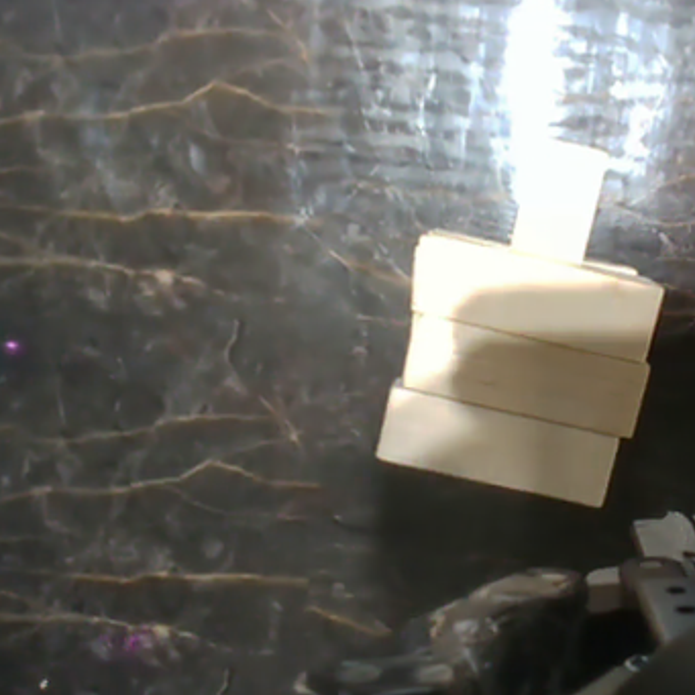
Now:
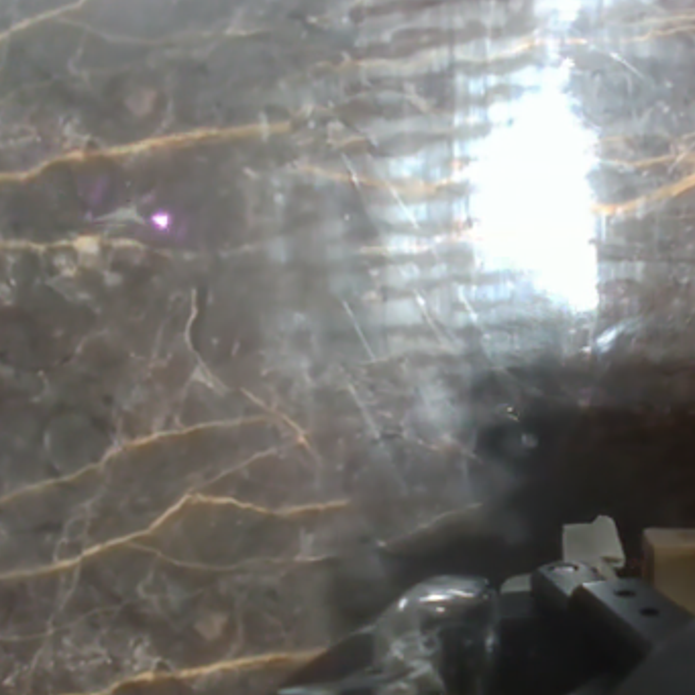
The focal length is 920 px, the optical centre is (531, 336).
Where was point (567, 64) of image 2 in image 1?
out of view
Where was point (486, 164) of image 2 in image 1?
out of view
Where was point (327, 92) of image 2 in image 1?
out of view
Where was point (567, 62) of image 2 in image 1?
out of view
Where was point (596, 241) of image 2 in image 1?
out of view
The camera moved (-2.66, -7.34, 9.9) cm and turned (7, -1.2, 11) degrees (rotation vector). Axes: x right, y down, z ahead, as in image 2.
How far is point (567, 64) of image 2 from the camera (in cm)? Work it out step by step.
Match in image 1: out of view, so can't triangulate
Estimated depth ≈ 25.4 cm
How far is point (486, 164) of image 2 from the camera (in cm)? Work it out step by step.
Match in image 1: out of view, so can't triangulate
Estimated depth ≈ 25.4 cm
